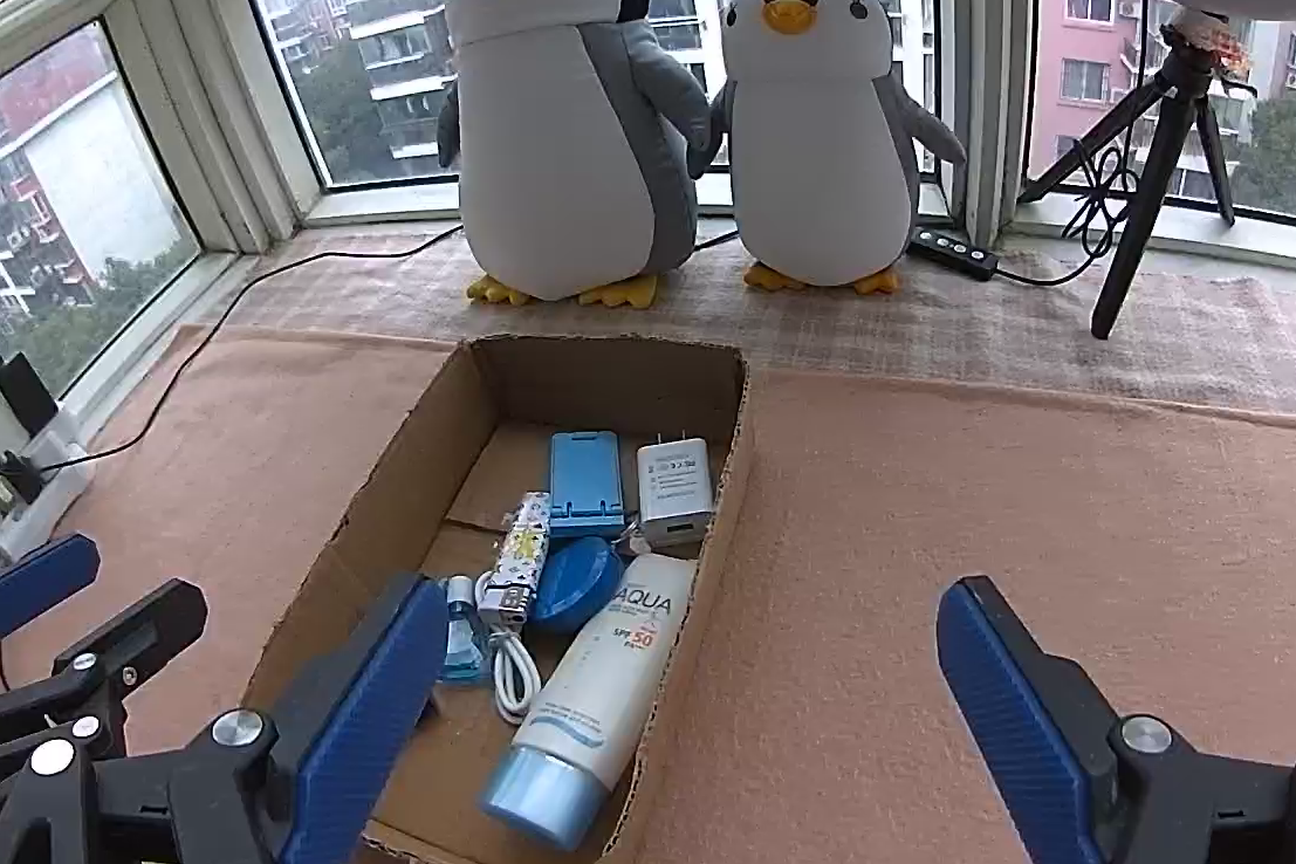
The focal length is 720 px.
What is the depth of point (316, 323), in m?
0.567
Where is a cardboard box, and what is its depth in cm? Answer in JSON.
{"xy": [461, 459], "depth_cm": 39.4}
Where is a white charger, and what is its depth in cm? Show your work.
Location: (676, 470)
Edge pixels: (673, 441), (678, 542)
Span in the image = √((678 − 673)² + (542 − 441)²) = 101 px
Physical span ≈ 5.0 cm
Distance from the camera = focal length × physical span ÷ span in the image = 720 × 5.0 ÷ 101 = 35.6 cm
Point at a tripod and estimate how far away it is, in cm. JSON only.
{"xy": [1184, 79], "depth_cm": 32.9}
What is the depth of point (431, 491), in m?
0.369
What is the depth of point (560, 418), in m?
0.415
